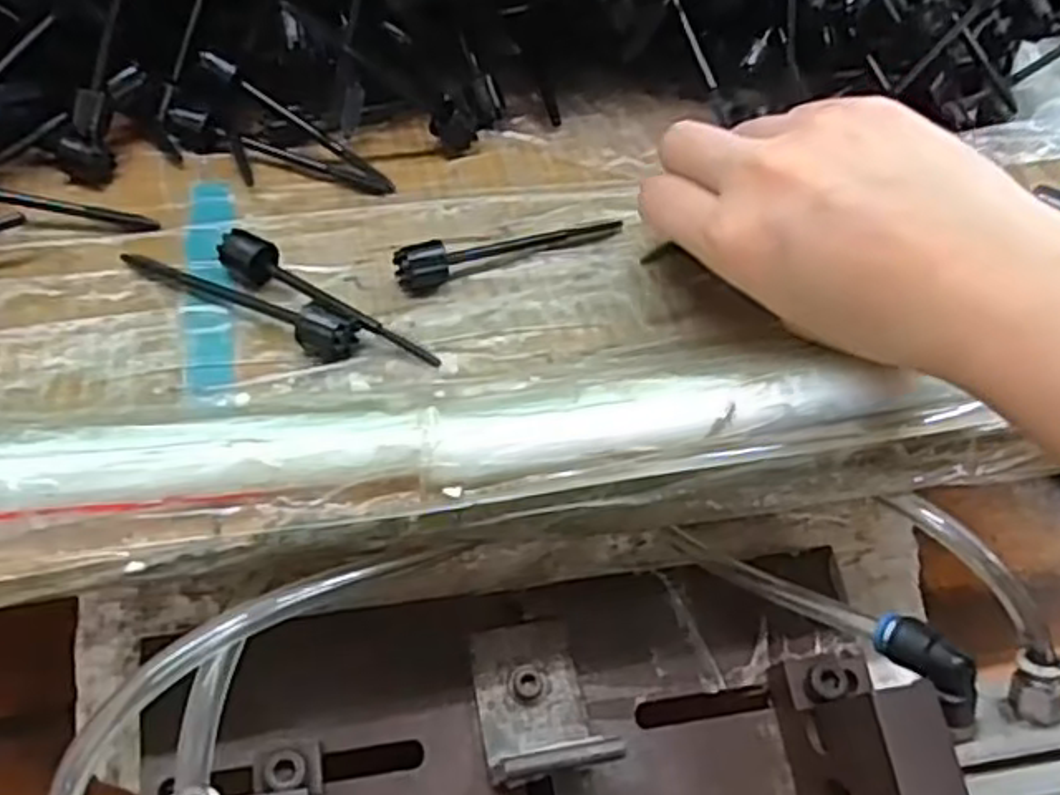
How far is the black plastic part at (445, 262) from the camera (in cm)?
33.4
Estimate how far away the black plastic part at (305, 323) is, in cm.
30.3
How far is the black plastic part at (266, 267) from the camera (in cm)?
30.3
